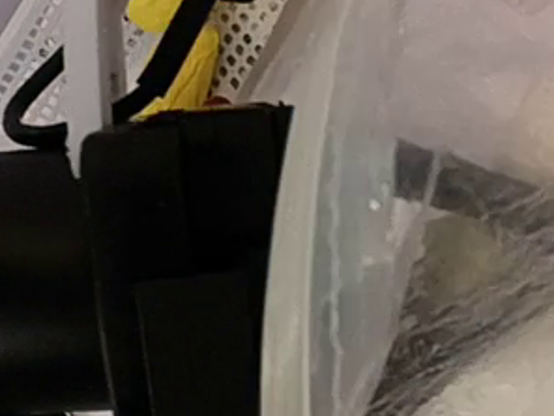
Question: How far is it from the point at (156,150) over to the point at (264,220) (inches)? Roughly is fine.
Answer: Approximately 1 in

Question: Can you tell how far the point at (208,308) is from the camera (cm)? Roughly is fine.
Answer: Approximately 9 cm

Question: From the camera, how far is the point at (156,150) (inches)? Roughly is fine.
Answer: Approximately 3 in

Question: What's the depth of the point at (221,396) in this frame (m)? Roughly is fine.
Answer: Approximately 0.09 m

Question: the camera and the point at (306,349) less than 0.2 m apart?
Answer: Yes

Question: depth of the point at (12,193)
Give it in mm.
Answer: Approximately 113 mm

